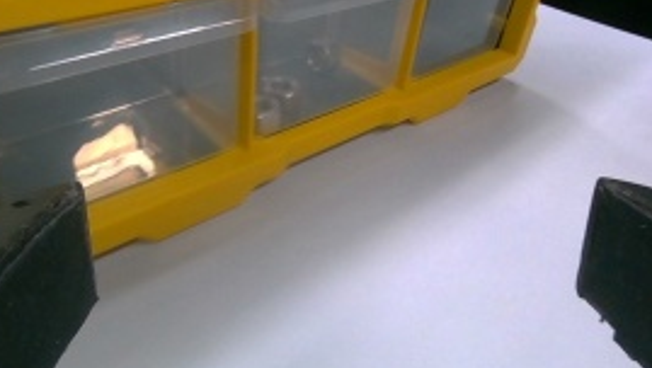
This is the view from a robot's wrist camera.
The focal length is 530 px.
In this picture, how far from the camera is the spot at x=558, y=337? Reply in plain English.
Maybe 22.8 cm.

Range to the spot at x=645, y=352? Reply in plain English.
Somewhere near 8.5 cm.

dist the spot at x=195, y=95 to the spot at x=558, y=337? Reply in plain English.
Straight line: 18.6 cm.

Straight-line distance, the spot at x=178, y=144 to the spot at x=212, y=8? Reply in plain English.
6.6 cm

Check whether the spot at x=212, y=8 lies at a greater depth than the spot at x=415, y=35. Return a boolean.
False

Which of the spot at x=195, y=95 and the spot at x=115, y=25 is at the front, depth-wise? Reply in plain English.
The spot at x=115, y=25 is closer.

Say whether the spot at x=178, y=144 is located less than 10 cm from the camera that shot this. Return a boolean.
False

